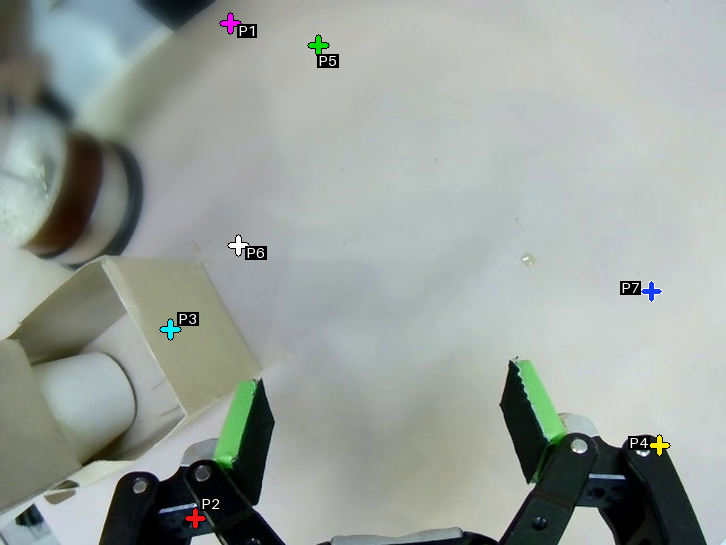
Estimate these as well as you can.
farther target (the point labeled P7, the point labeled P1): the point labeled P1
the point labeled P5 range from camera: 0.25 m
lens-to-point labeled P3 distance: 0.18 m
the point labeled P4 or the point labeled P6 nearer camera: the point labeled P4
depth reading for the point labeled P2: 0.09 m
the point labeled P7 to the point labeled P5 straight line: 0.27 m
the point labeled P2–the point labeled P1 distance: 0.32 m
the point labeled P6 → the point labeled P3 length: 0.08 m
